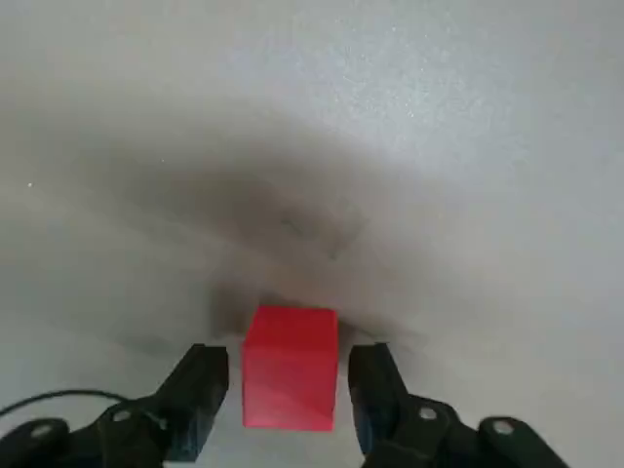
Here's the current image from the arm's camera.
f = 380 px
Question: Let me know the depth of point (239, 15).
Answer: about 137 millimetres

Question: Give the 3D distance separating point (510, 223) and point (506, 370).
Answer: about 70 millimetres

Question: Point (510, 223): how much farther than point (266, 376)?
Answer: about 21 millimetres

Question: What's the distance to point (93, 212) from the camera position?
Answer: about 156 millimetres

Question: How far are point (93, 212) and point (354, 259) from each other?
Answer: about 111 millimetres

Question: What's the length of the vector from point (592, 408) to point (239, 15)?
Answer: about 231 millimetres

